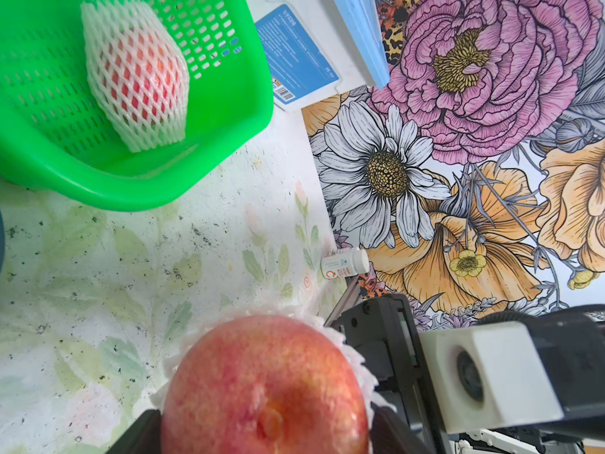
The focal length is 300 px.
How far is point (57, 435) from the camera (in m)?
0.182
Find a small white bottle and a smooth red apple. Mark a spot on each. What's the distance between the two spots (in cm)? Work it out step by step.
Small white bottle: at (347, 263), depth ≈ 55.2 cm
Smooth red apple: at (267, 429), depth ≈ 7.8 cm
Difference across the image ≈ 14.4 cm
Depth difference = 55.2 - 7.8 = 47.4 cm
Total distance = sqrt(difference across the image^2 + depth difference^2) = sqrt(14.4^2 + 47.4^2) = 49.5 cm
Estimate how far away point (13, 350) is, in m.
0.171
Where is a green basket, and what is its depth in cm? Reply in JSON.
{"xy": [60, 150], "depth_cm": 12.0}
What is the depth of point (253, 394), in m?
0.079
